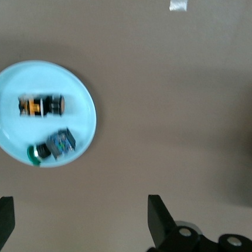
### Tell me whether the jaws would still fall short of the green cap at (51, 146) once pushed 13 inches along their axis.
A: No
B: Yes
A

### Work out how much the end effector should move sideways and vertically to point at the orange switch at (41, 105).
A: left by 2.9 inches; down by 2.3 inches
B: left by 2.9 inches; up by 2.3 inches
C: right by 2.9 inches; up by 2.3 inches
D: right by 2.9 inches; down by 2.3 inches
B

### depth of the orange switch at (41, 105)
A: 27.6 inches
B: 13.6 inches
B

### Is it a move to the right to line the TCP up with the green cap at (51, 146)?
A: Yes
B: No
B

### tool tip to the light blue plate at (4, 126), distance please
A: 19.6 inches
B: 11.2 inches
B

